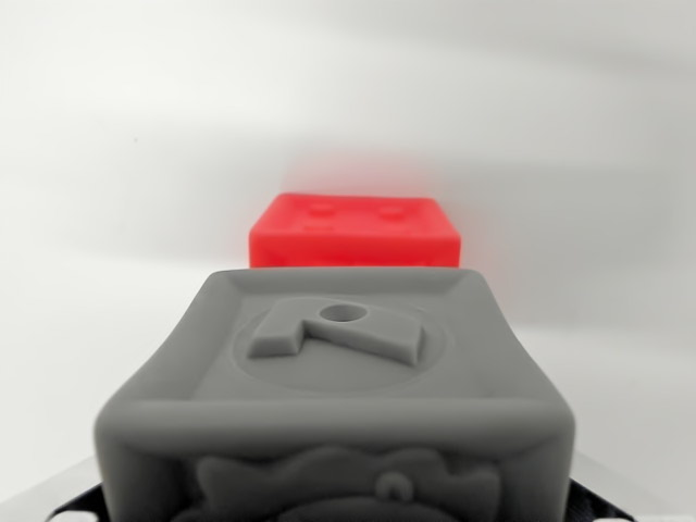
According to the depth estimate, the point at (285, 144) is 18 cm from the camera.
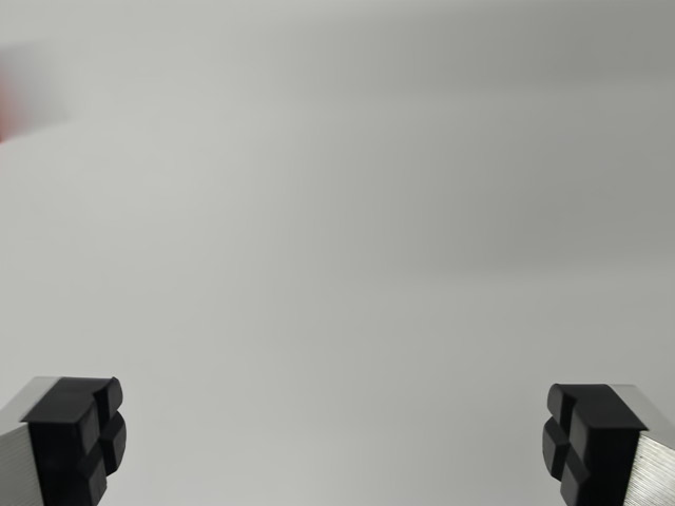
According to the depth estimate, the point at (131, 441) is 47 cm from the camera.
